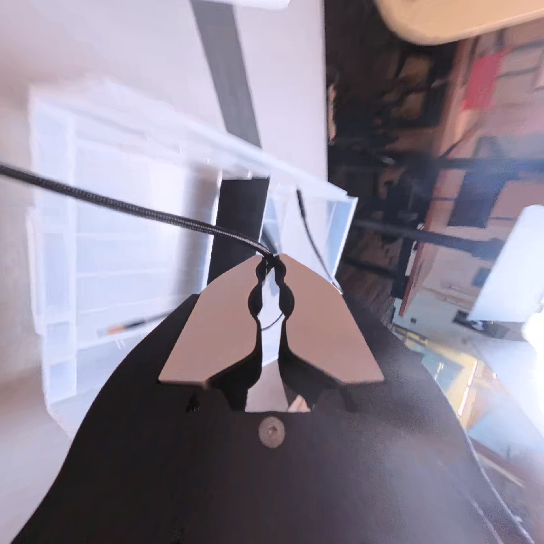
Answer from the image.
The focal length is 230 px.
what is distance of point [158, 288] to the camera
Approx. 24.8 cm.
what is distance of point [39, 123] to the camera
Approx. 15.1 cm.
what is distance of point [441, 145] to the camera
Approx. 110.0 cm.
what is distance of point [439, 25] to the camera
Approx. 13.8 cm.
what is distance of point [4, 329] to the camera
Approx. 17.0 cm.
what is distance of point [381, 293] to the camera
Approx. 420.6 cm.
